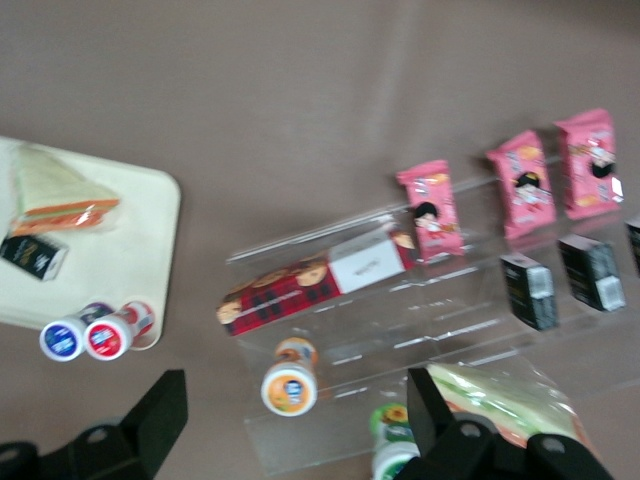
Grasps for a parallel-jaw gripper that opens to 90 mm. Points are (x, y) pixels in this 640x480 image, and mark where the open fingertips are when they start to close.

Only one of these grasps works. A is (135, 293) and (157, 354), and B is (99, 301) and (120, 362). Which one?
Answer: B

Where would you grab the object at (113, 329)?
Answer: [[86, 357], [115, 305]]

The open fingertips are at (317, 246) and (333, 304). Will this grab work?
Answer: Yes

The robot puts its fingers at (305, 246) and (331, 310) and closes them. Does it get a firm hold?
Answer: Yes

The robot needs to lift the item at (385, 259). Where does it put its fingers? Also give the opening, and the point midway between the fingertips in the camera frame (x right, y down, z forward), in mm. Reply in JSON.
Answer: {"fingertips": [[306, 256], [326, 302]], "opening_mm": 62, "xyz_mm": [-10, 48, 468]}

